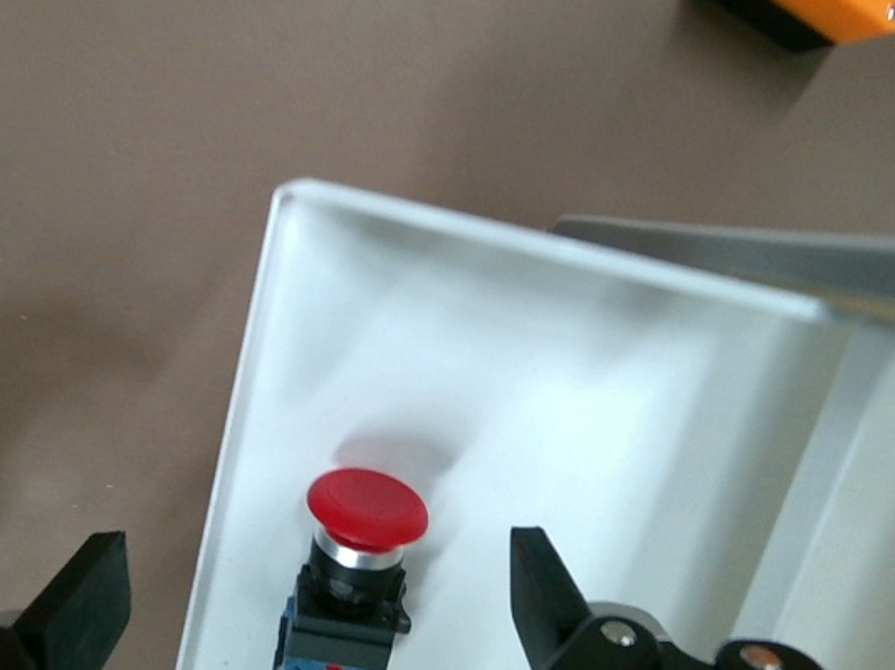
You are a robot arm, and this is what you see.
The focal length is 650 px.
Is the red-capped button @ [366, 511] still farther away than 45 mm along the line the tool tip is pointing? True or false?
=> false
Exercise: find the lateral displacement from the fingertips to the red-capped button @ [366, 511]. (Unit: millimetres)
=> 13 to the right
